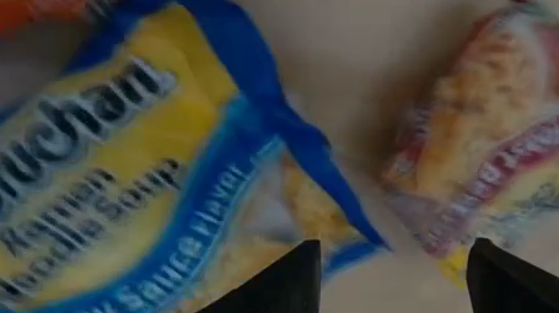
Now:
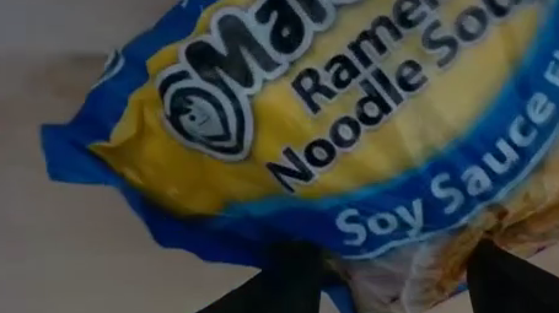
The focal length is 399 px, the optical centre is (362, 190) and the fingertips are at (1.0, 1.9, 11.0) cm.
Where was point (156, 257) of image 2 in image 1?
out of view
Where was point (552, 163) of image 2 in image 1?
[210, 276]
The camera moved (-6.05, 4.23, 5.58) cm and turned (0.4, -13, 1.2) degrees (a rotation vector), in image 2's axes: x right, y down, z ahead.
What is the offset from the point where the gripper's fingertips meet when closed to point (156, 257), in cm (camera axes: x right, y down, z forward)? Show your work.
Same point in image 1: out of view, so can't triangulate
Depth by eye ≈ 12.4 cm
Right of the camera = (x − centre x) × depth / focal length = (156 − 362) × 12.4 / 399 = -6.4 cm
Down from the camera = (y − centre y) × depth / focal length = (257 − 190) × 12.4 / 399 = 2.1 cm
From the fingertips = (right, down, depth) − fingertips = (-6.4, 2.1, 12.4) − (1.0, 1.9, 11.0) = (-7.4, 0.2, 1.4) cm
Between the fingers? no
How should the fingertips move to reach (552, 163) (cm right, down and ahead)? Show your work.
Same point in image 1: (210, 276)
Lens distortion: small
Without the rotation = (210, 276) rotated by (-0.4, 13, -1.2) degrees = (309, 276)
Shift in x = 309 − 552 = -243 px
Pixels from centre = 309 − 362 = -53 px
Depth = (focal length × move right − pixels from centre × move ahead) / shift = (399 × (-6.05) − (-53) × 5.58) / (-243) = (-2413.95 − (-295.74)) / (-243) = -2118.21 / (-243) = 8.7 cm
Right of the camera = (x − centre x) × depth / focal length = (552 − 362) × 8.7 / 399 = 4.1 cm
Down from the camera = (y − centre y) × depth / focal length = (163 − 190) × 8.7 / 399 = -0.6 cm
From the fingertips = (right, down, depth) − fingertips = (4.1, -0.6, 8.7) − (1.0, 1.9, 11.0) = (3.1, -2.5, -2.3) cm
Between the fingers? no
